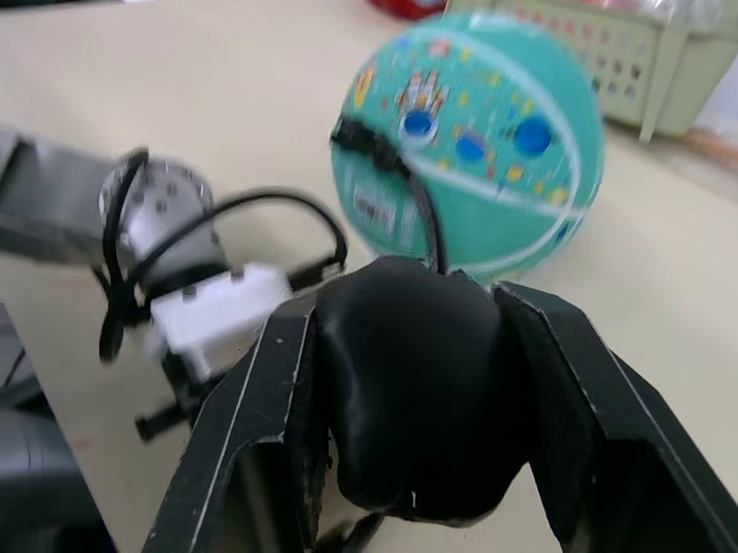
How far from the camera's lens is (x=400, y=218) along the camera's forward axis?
10.34 inches

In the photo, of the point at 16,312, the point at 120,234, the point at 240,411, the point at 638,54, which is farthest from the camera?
the point at 638,54

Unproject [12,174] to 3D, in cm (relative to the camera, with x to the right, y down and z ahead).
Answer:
(-17.7, -4.9, 21.9)

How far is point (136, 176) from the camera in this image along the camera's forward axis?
0.238 m

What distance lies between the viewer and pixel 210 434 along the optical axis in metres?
0.059

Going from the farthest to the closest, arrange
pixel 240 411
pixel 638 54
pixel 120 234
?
pixel 638 54 → pixel 120 234 → pixel 240 411

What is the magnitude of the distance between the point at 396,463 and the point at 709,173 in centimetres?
55.5

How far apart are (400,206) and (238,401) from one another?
20.9 cm

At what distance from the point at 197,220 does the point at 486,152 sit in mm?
149

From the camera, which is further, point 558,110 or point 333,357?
point 558,110

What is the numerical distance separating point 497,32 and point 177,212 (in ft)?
0.664

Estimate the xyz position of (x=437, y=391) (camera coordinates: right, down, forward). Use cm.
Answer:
(1.0, 1.8, 6.9)

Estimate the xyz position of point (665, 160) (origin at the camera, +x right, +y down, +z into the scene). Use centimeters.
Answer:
(32.0, -12.2, 48.3)

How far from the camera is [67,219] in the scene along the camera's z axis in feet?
0.733

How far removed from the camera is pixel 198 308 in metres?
0.181

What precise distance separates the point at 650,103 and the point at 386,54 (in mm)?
357

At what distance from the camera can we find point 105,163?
9.76 inches

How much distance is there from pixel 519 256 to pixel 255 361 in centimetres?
22.9

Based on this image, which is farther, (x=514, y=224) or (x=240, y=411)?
(x=514, y=224)

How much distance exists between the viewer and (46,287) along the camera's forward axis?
295 mm

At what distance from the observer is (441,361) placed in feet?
0.233

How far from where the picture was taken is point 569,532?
0.063 metres

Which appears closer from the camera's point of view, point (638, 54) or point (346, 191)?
point (346, 191)
